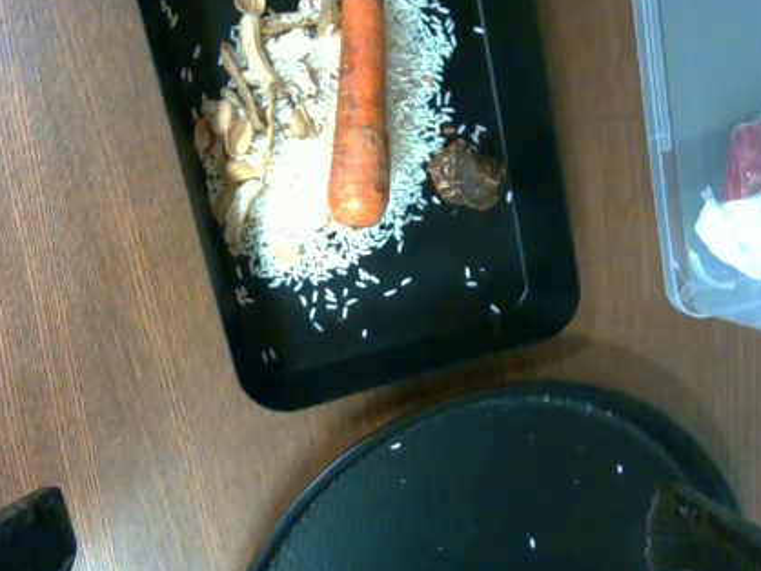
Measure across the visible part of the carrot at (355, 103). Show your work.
Physical size ≈ 2.2 cm
Opposite edges: (339, 103), (385, 103)
Size in the image = 385 − 339 = 46 px
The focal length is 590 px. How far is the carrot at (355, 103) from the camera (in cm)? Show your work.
Depth = focal length × physical size ÷ size in the image = 590 × 2.2 ÷ 46 = 28.2 cm
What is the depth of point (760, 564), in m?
0.069
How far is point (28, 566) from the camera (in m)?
0.083
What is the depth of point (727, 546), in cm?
7.5
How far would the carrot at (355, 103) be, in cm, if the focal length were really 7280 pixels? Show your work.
Depth = focal length × physical size ÷ size in the image = 7280 × 2.2 ÷ 46 = 348.2 cm
